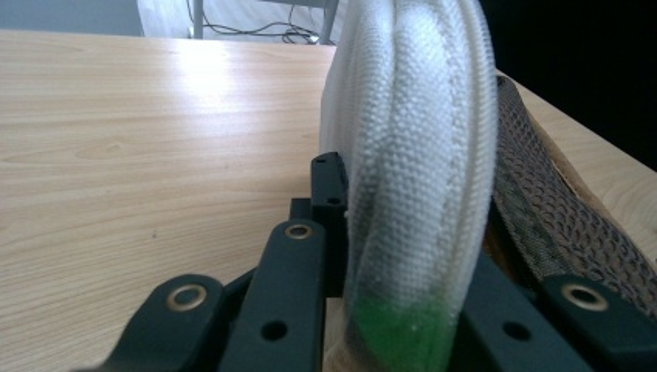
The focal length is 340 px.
### Which one's nearer, the spot at x=439, y=318 or the spot at x=205, y=17? Answer in a sentence.
Of the spot at x=439, y=318 and the spot at x=205, y=17, the camera is closer to the spot at x=439, y=318.

### Between the spot at x=205, y=31 and the spot at x=147, y=330, what's closest to the camera? Answer in a sentence.
Measured from the camera, the closer of the spot at x=205, y=31 and the spot at x=147, y=330 is the spot at x=147, y=330.

### How far off is the spot at x=476, y=86 from whoever took this picture? (Unit: cm) No need to be exact. Answer in a sentence.
The estimated depth of the spot at x=476, y=86 from the camera is 7 cm.

### Quick one: depth of the spot at x=25, y=205? (Unit: cm) No need to be exact. Answer in a sentence.
The camera is separated from the spot at x=25, y=205 by 20 cm.

